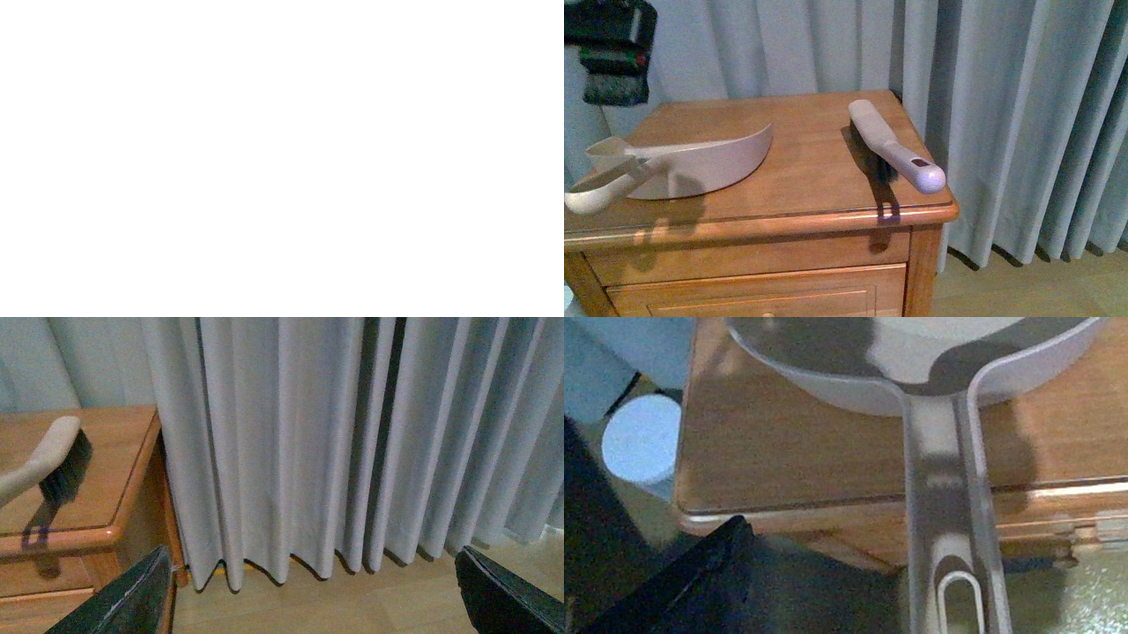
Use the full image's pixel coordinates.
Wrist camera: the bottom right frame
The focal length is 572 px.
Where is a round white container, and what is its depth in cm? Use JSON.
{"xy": [645, 446], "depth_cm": 67.2}
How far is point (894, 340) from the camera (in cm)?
31.9
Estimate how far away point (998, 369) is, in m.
0.23
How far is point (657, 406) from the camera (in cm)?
69.0
